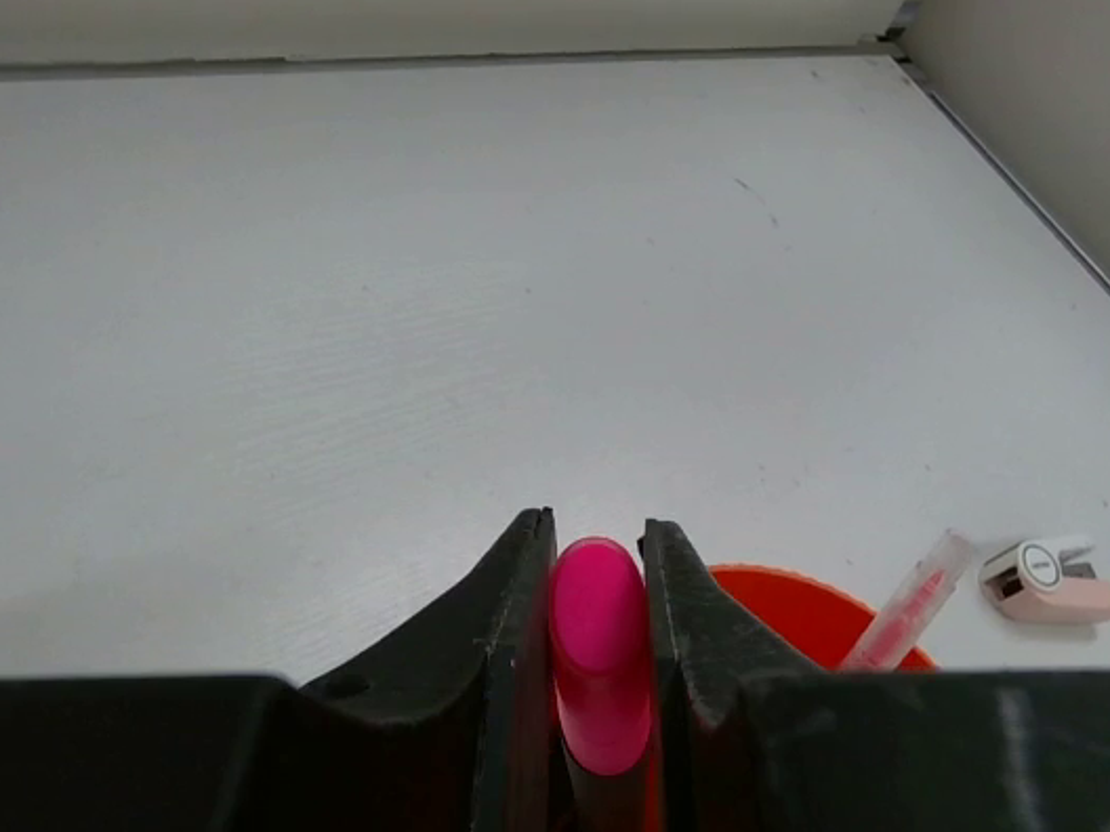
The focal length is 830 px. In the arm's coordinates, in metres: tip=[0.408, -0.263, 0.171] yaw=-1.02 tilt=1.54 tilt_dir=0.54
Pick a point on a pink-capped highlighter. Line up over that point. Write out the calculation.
Pink-capped highlighter: at (598, 593)
Spot straight below the gripper: (452, 764)
Error right in the image: about -0.007 m (measured in the arm's xy plane; from this camera angle, the point appears right of the landing spot)
Error up in the image: about -0.021 m (measured in the arm's xy plane; from this camera angle, the point appears above the landing spot)
Image right, in the arm's axes = (cos(yaw), sin(yaw)) = (cos(-1.02), sin(-1.02)) = (0.523, -0.852)
Image up, in the arm's axes = (-sin(yaw), cos(yaw)) = (0.852, 0.523)
Move = error right * image right + error up * image up = -0.007 * (0.523, -0.852) + (-0.021) * (0.852, 0.523) = (-0.022, -0.005) m
Goal = tip + move = (0.408, -0.263) + (-0.022, -0.005) = (0.386, -0.268) m
Length of the move = sqrt((-0.022)^2 + (-0.005)^2) = 0.023 m
Lined up to begin with (within 0.02 m)? 0.023 >= 0.02, so no
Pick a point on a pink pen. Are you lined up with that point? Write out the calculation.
Pink pen: at (919, 597)
Spot straight below the gripper: (452, 764)
Error right in the image: about 0.072 m
Error up in the image: about 0.002 m
Image right, in the arm's axes = (cos(yaw), sin(yaw)) = (cos(-1.02), sin(-1.02)) = (0.523, -0.852)
Image up, in the arm's axes = (-sin(yaw), cos(yaw)) = (0.852, 0.523)
Move = error right * image right + error up * image up = 0.072 * (0.523, -0.852) + 0.002 * (0.852, 0.523) = (0.039, -0.060) m
Goal = tip + move = (0.408, -0.263) + (0.039, -0.060) = (0.447, -0.323) m
Length of the move = sqrt(0.039^2 + (-0.060)^2) = 0.072 m
Lined up (within 0.02 m)? 0.072 >= 0.02, so no
